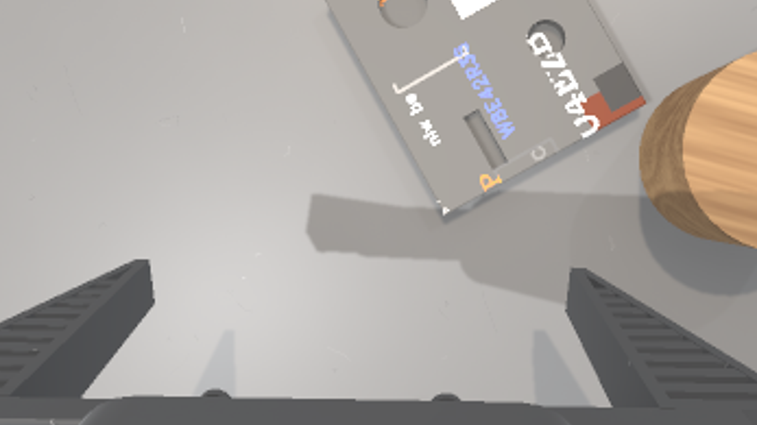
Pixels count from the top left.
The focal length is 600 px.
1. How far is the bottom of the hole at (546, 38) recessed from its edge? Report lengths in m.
0.005
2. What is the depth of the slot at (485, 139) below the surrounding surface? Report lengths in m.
0.004
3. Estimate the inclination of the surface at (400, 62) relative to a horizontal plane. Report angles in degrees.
0
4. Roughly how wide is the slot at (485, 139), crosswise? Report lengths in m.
0.006
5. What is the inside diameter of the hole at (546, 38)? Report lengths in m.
0.012
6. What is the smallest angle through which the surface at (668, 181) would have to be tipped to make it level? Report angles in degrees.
90
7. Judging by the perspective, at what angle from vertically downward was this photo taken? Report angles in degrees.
7
